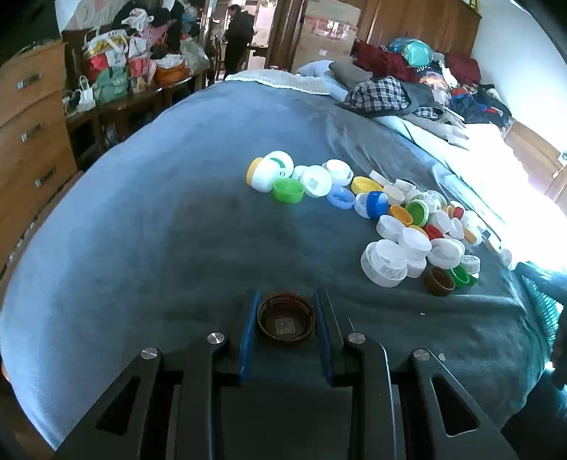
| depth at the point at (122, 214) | 15 centimetres. |
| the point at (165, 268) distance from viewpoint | 13 centimetres. |
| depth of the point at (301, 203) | 21 centimetres. |
